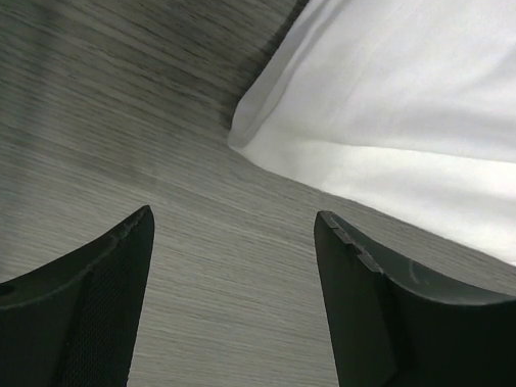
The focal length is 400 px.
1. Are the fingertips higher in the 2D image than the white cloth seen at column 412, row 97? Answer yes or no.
No
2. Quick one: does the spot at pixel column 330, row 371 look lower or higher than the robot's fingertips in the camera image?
Lower
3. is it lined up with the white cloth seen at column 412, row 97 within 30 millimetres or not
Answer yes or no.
No
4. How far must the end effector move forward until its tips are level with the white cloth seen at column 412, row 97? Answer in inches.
1.7
